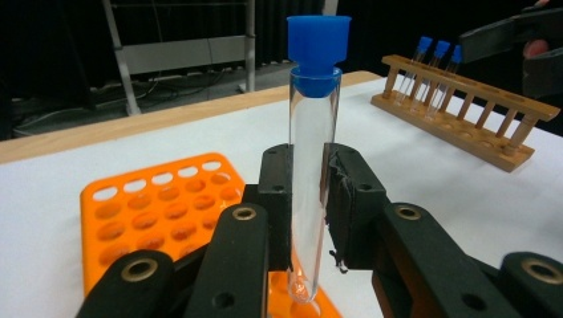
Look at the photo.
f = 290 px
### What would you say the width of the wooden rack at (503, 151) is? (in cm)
9.2 centimeters

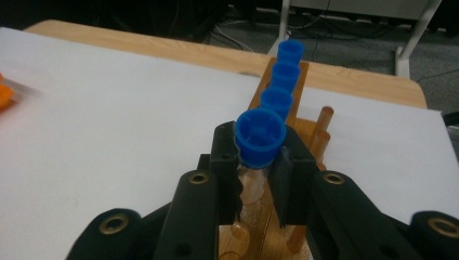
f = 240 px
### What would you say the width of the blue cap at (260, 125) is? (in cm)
1.7 centimeters

